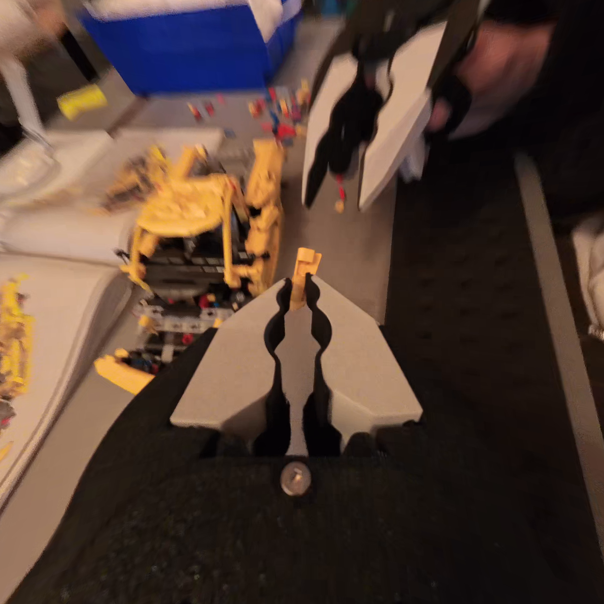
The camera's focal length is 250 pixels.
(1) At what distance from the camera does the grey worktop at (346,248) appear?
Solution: I'd say 243 millimeters.
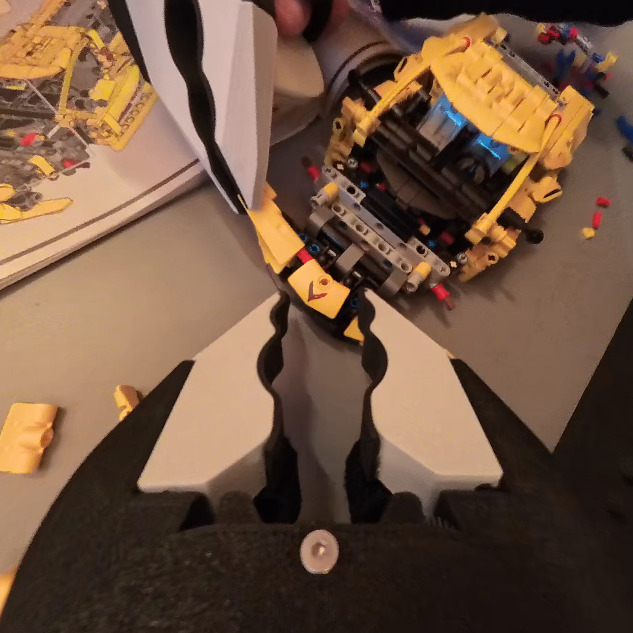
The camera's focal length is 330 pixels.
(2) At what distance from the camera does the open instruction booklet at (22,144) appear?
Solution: I'd say 164 millimeters.
